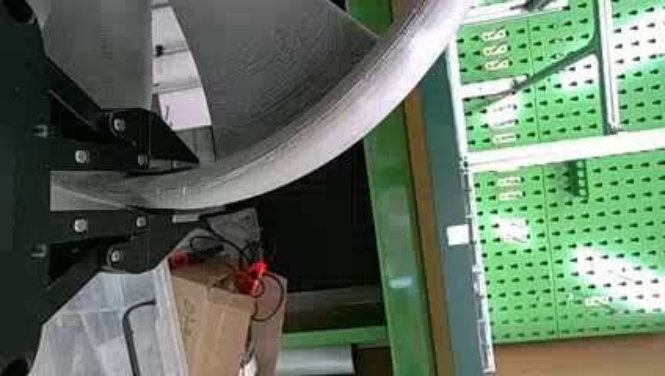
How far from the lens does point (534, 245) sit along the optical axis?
3.858ft

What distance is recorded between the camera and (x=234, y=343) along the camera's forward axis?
70.1cm

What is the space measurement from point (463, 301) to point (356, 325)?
869 mm

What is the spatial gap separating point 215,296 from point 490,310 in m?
0.976

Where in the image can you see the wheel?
(314, 144)

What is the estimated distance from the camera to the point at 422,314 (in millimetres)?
474

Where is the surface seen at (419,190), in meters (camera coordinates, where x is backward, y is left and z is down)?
(-0.453, -0.114, -0.001)

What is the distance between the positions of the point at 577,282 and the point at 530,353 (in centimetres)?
29.6

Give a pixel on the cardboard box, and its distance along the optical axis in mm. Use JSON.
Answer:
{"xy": [212, 321], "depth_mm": 706}

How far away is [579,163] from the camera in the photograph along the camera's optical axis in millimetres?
1114

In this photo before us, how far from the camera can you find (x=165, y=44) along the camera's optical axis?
88.0 cm

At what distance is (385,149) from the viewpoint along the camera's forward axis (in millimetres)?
460

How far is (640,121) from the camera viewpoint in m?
1.114

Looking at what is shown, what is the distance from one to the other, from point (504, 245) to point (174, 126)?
3.688 ft

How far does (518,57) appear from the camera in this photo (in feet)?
3.733

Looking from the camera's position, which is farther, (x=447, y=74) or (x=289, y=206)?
(x=289, y=206)

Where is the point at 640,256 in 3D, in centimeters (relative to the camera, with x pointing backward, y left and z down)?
(-114.6, -104.9, 22.3)

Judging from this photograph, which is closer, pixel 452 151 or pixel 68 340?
pixel 452 151
